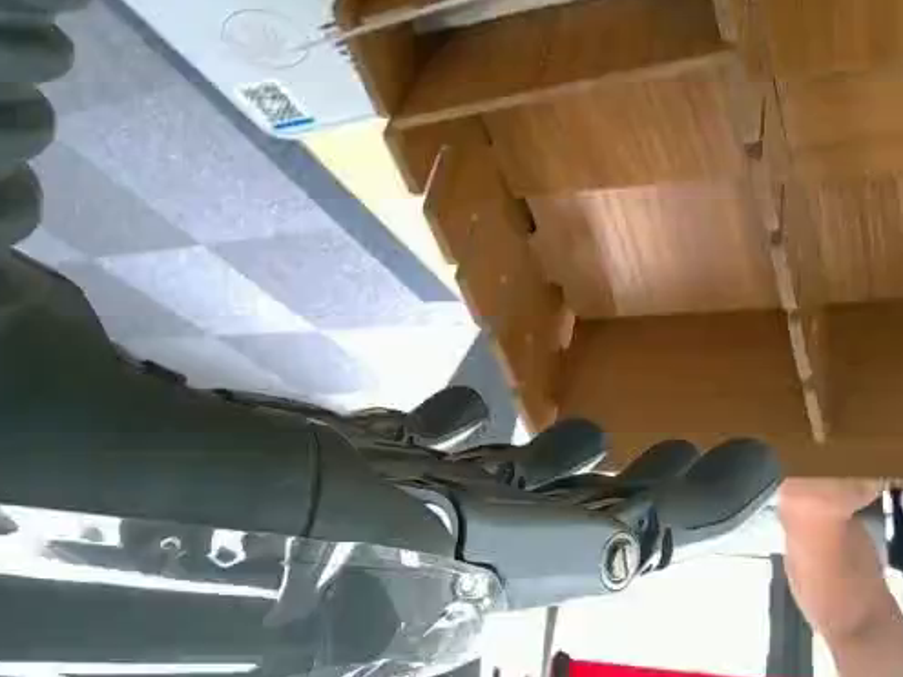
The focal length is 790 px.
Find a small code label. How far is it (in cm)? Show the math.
Location: (265, 97)
Endpoints: (254, 84), (298, 132)
Span in pixels = √((298 - 254)² + (132 - 84)²) = 65 px
True span ≈ 2.6 cm
Depth = focal length × true span / span in pixels = 790 × 2.6 / 65 = 31.6 cm
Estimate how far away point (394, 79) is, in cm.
22.6
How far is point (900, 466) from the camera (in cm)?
23.2
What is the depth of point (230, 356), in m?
3.141
